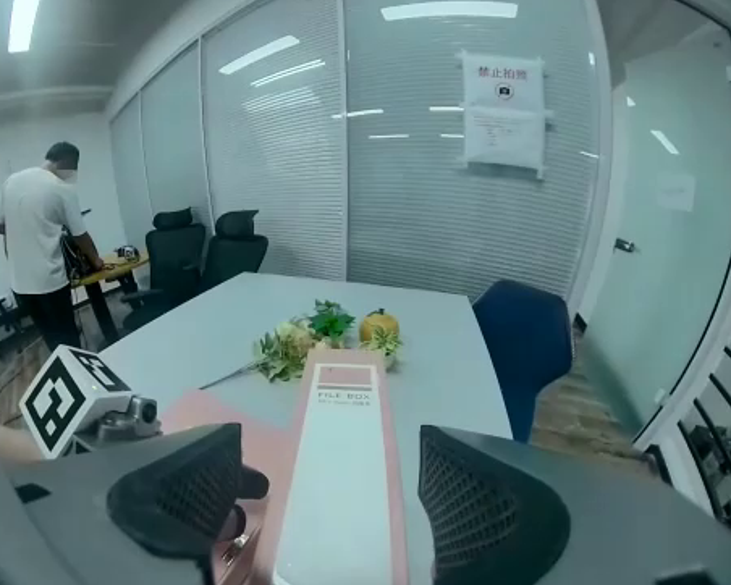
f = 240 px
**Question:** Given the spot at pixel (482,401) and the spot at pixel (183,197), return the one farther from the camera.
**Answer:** the spot at pixel (183,197)

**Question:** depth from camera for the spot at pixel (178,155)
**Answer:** about 1.49 m

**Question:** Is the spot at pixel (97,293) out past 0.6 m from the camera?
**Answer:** yep

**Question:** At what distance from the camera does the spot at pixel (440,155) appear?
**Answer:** about 0.99 m

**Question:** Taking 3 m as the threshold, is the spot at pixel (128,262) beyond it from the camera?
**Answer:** nope

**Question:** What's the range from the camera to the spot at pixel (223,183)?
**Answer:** about 1.44 m

